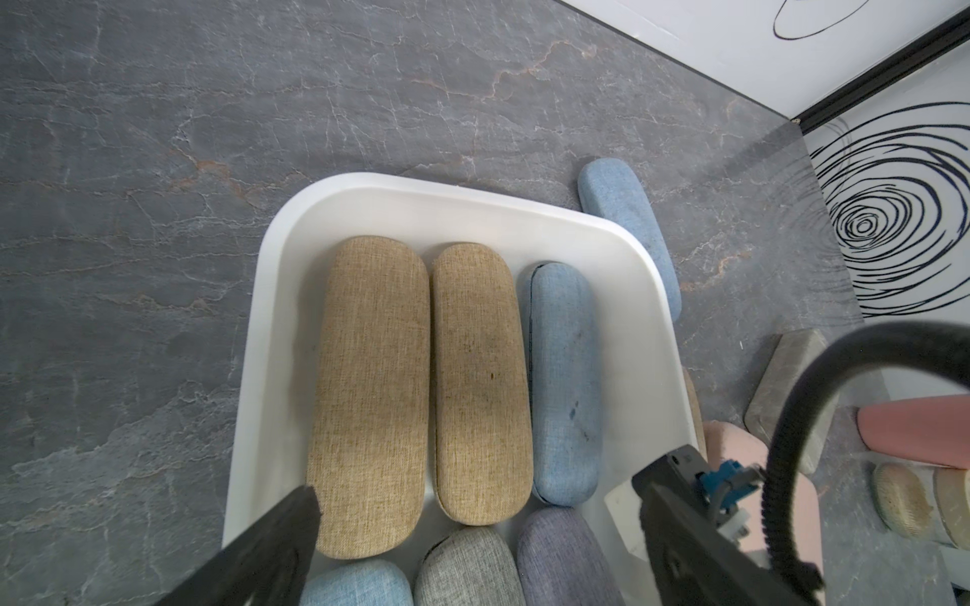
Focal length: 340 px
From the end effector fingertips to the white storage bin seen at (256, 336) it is 0.107 m.
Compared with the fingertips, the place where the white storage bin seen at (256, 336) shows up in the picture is higher.
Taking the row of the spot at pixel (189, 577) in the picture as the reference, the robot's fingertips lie above it.
